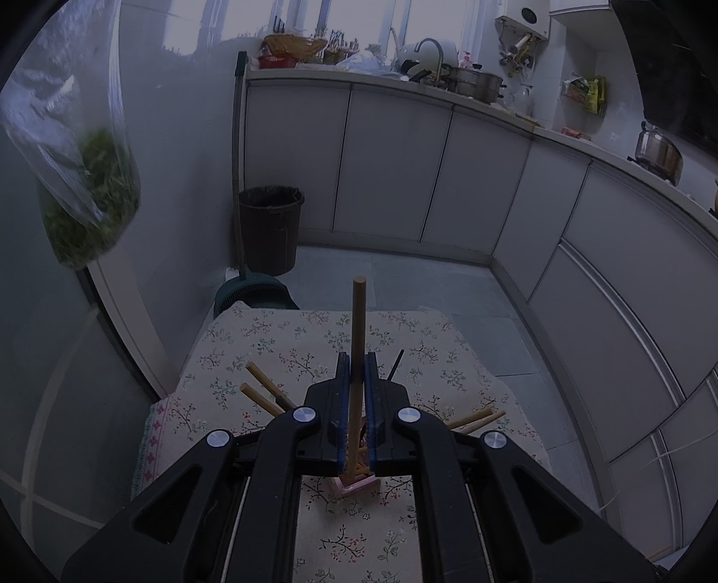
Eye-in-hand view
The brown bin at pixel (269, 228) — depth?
About 0.898 metres

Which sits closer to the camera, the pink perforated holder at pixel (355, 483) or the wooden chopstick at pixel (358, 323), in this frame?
The wooden chopstick

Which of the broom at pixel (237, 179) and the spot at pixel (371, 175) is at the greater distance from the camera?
The spot at pixel (371, 175)

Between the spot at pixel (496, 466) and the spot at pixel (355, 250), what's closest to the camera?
The spot at pixel (496, 466)

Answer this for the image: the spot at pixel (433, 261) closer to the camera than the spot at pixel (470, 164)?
No

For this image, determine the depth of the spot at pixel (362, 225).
About 1.197 metres

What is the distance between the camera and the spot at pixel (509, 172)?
About 1.018 metres

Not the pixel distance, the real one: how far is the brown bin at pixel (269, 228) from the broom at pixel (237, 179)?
About 0.278 metres

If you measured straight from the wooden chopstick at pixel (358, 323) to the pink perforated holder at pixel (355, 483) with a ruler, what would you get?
About 0.202 metres

